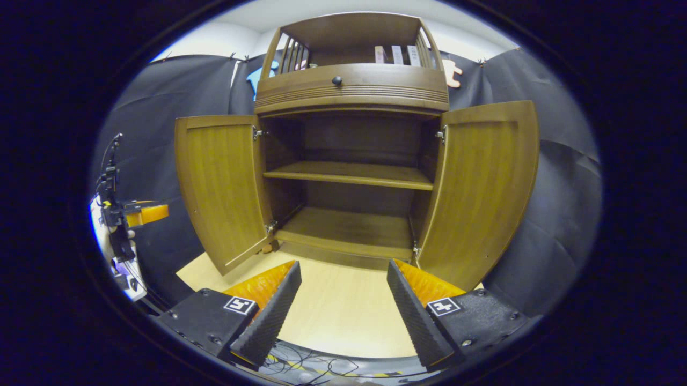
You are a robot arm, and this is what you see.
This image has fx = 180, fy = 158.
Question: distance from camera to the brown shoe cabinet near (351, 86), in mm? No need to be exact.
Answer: 355

